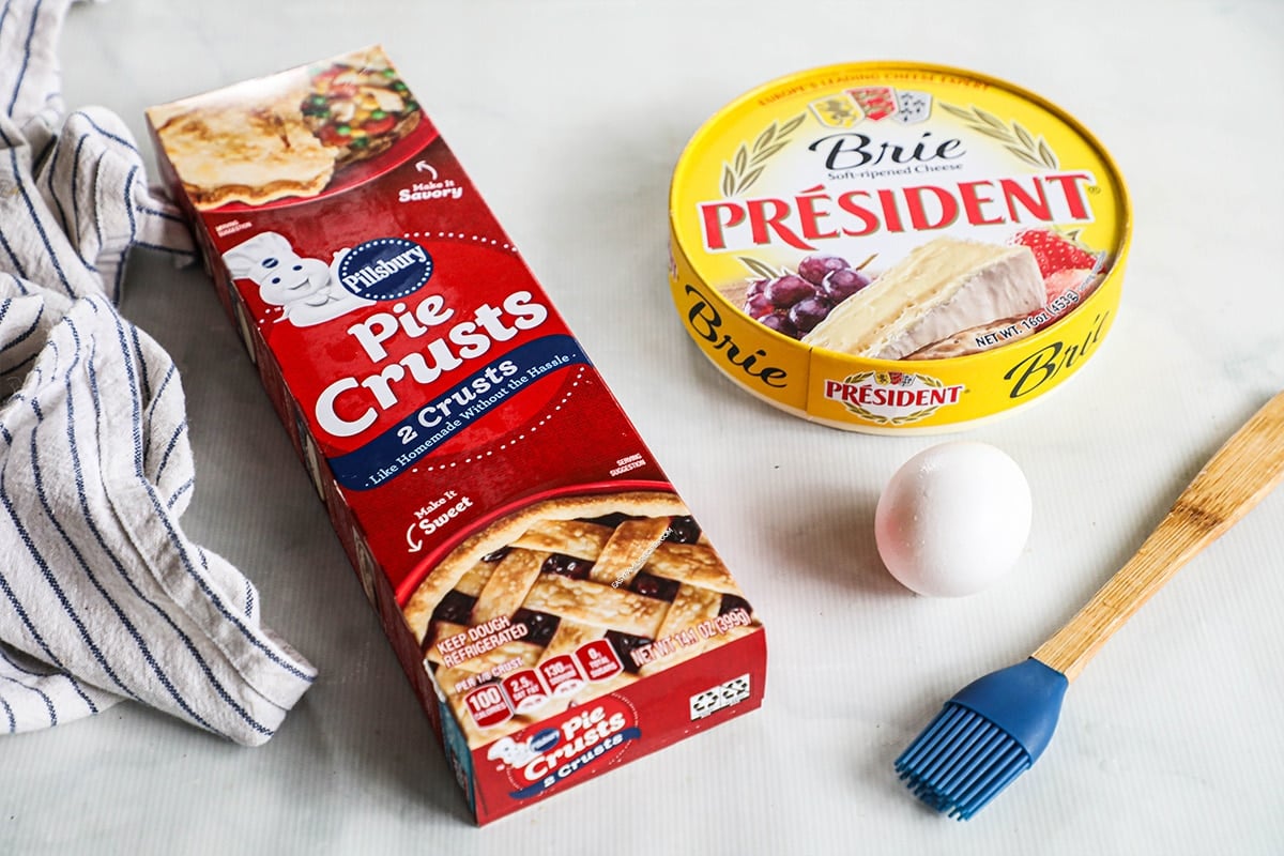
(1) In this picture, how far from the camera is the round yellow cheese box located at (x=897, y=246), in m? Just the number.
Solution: 0.676
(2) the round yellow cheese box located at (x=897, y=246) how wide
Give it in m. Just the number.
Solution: 0.139
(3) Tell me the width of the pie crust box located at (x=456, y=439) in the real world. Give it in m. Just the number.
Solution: 0.084
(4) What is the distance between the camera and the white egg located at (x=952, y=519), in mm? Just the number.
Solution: 599
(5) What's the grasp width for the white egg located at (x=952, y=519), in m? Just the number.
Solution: 0.046
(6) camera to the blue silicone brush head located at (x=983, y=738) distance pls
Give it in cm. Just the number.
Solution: 58.5
